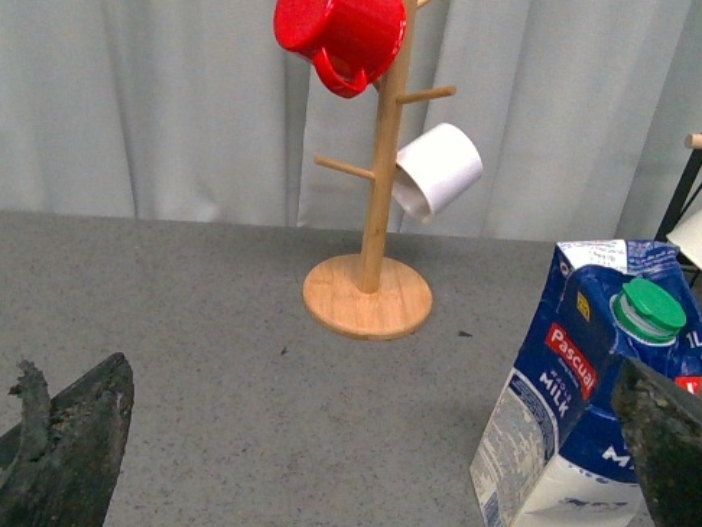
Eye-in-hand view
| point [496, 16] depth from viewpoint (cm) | 56.5 |
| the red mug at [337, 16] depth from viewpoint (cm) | 37.6 |
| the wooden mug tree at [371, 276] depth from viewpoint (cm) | 56.3 |
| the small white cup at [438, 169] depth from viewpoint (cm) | 50.4 |
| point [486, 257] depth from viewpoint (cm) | 67.4 |
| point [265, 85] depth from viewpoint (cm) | 59.9 |
